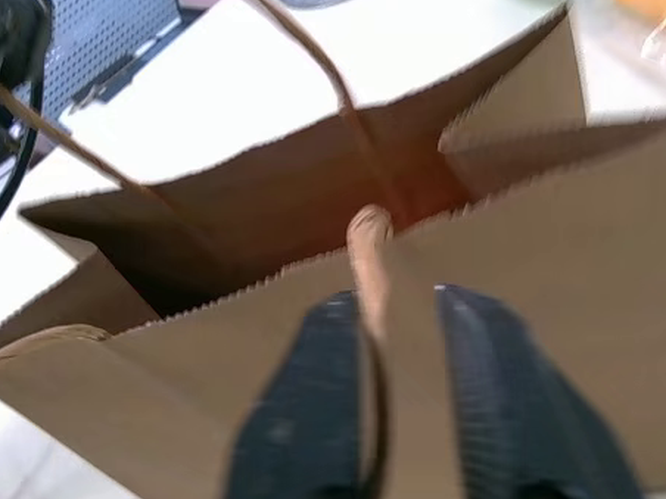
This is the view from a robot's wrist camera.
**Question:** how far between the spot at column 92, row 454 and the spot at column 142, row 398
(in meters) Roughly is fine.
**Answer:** 0.04 meters

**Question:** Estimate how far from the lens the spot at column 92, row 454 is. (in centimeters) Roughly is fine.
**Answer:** 20 centimeters

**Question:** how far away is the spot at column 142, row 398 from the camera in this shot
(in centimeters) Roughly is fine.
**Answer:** 17 centimeters

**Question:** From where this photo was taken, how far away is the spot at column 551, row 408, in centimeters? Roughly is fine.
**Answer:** 7 centimeters

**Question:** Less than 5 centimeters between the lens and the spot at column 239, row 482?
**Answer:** no

